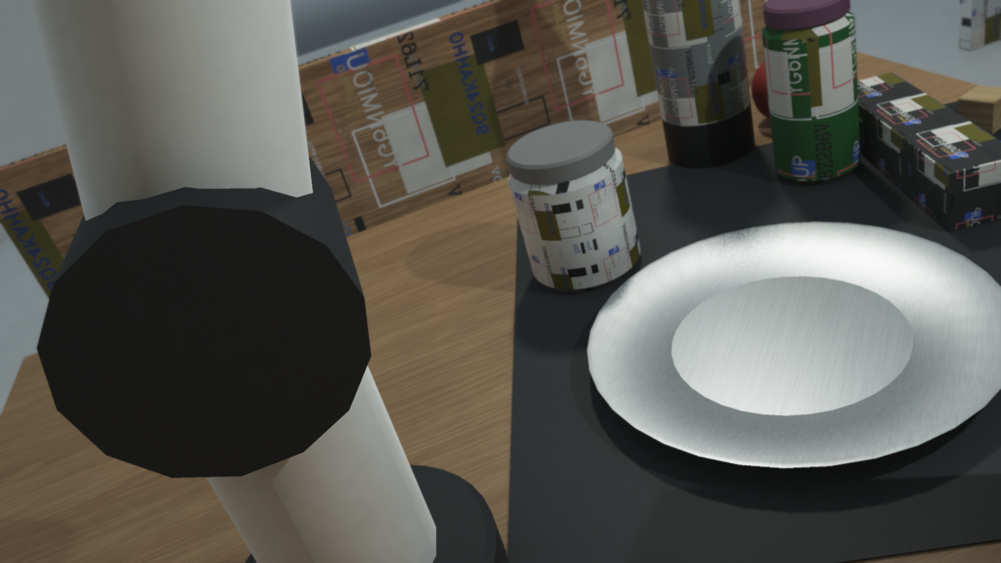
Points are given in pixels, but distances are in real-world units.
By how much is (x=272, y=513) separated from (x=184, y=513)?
21.9 cm

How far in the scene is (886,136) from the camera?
1.975ft

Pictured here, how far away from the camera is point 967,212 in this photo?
53.5 centimetres

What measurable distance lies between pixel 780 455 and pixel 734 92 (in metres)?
0.376

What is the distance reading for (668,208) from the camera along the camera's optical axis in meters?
0.669

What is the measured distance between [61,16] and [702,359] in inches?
14.74

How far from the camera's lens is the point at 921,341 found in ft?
1.487

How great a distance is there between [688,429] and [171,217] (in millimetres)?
289

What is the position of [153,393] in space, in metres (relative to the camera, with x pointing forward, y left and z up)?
(0.260, 0.109, -0.035)

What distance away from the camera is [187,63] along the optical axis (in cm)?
23.7

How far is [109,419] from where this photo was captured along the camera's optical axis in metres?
0.260

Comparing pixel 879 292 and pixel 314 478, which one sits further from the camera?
pixel 879 292

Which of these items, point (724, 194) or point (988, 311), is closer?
point (988, 311)

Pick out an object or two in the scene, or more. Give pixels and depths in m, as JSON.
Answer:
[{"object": "box", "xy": [930, 152], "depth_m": 0.548}]

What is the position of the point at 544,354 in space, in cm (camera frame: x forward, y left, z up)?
(54.2, -2.9, -4.8)

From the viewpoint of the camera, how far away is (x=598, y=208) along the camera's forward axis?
0.559 m

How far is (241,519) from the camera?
32.6cm

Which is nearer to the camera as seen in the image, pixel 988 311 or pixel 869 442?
pixel 869 442
